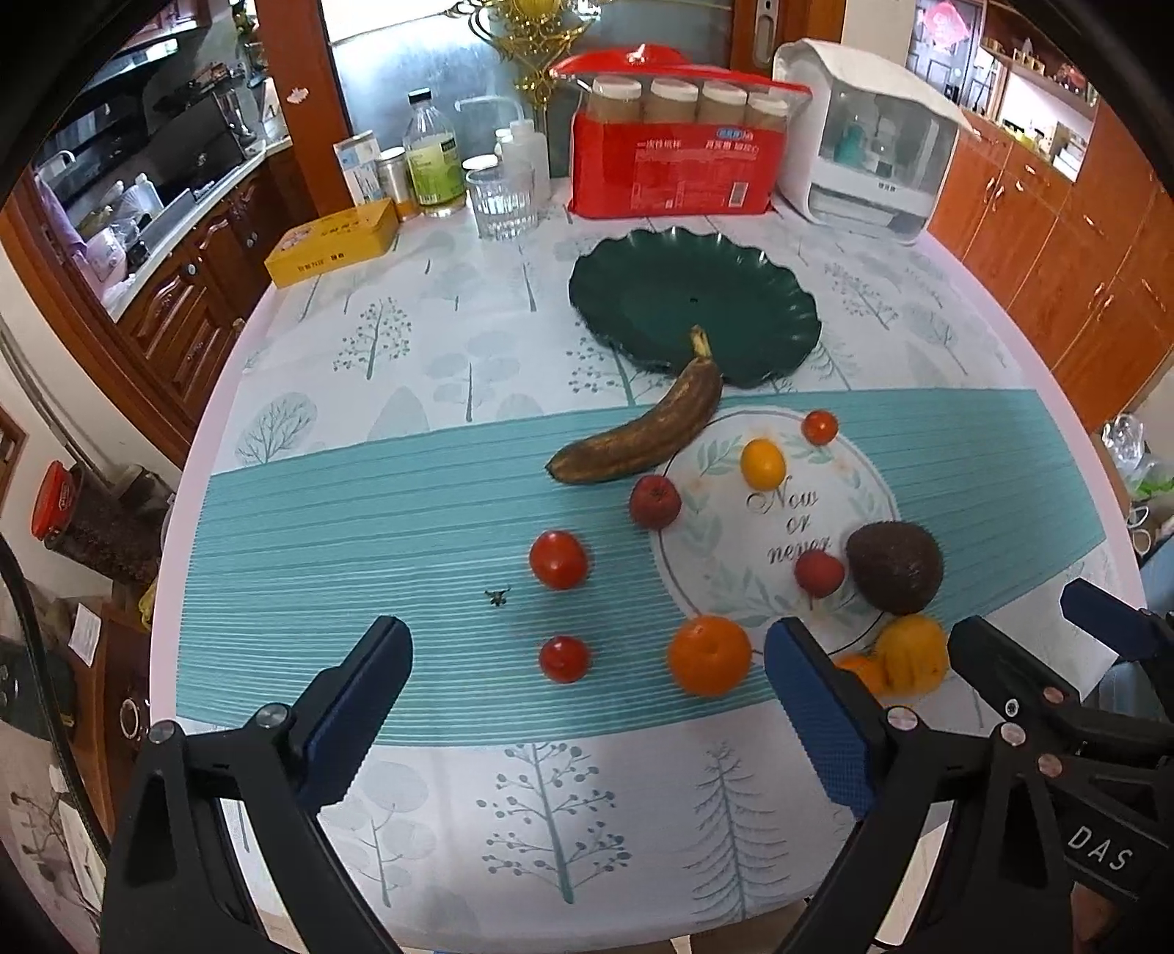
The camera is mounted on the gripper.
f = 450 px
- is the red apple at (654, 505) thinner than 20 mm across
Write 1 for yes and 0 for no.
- 0
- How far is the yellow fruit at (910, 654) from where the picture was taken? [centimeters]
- 20.2 cm
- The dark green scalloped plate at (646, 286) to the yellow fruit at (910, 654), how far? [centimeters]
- 39.1 cm
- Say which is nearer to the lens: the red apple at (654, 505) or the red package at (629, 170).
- The red apple
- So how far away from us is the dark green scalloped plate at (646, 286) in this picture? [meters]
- 0.413 m
